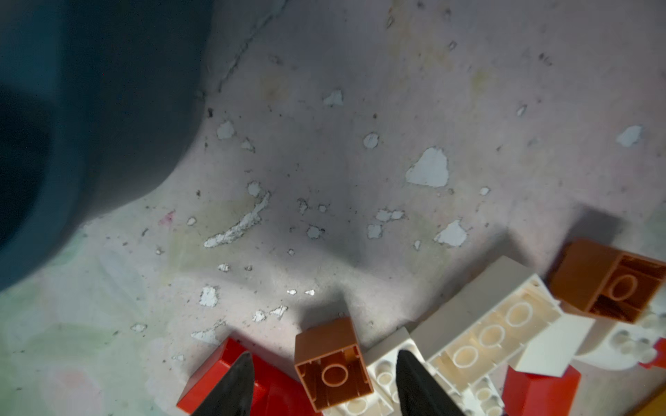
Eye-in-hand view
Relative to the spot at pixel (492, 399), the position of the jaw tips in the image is higher.
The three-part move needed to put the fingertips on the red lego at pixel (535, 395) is 12.9 cm to the right, 5.9 cm down and 2.0 cm forward.
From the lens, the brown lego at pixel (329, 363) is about 11.2 cm away.
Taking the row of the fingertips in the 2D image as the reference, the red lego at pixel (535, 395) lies below it.
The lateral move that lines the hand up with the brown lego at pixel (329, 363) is 0.4 cm to the right.
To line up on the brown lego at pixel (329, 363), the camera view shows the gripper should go down.
